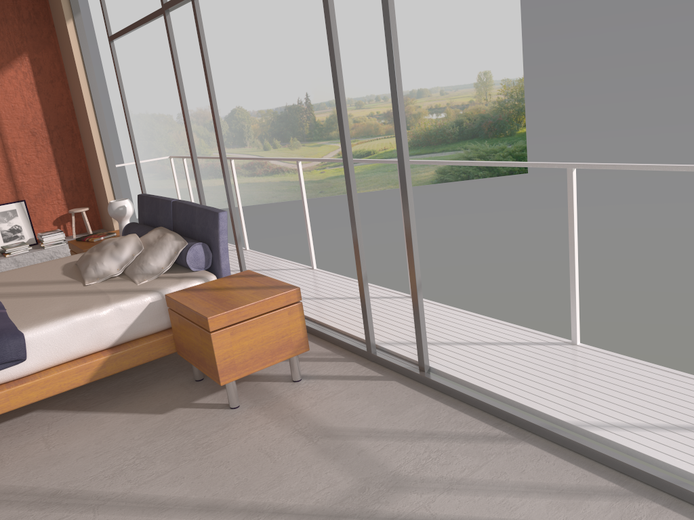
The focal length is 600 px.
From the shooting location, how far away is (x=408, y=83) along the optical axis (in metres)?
22.9

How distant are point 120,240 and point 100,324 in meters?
0.94

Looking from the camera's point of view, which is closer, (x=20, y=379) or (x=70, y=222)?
(x=20, y=379)

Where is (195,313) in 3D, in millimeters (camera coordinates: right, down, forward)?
(-803, 282, 3185)

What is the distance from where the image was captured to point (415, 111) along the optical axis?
913 inches

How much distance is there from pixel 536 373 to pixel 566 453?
598 millimetres

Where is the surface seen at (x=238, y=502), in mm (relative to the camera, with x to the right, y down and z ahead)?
(-449, 1009, 2496)

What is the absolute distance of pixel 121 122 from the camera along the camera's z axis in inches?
942

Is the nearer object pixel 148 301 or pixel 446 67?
pixel 148 301

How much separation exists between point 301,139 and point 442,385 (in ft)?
70.3

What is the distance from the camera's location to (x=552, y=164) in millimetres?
3152

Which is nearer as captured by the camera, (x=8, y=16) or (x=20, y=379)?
(x=20, y=379)

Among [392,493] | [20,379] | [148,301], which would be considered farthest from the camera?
[148,301]

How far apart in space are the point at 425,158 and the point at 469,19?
526 cm

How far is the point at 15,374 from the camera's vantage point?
3229mm

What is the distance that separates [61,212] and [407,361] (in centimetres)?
580

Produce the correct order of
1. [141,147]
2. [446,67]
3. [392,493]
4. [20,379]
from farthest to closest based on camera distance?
[141,147] > [446,67] > [20,379] > [392,493]

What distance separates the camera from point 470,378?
3.12 meters

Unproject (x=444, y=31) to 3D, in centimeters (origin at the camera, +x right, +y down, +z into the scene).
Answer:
(361, -850, 2234)

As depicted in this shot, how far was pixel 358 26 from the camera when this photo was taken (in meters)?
22.5

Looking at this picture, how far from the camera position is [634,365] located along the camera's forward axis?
303 centimetres

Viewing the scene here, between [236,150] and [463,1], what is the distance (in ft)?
33.7

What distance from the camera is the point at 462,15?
2216cm
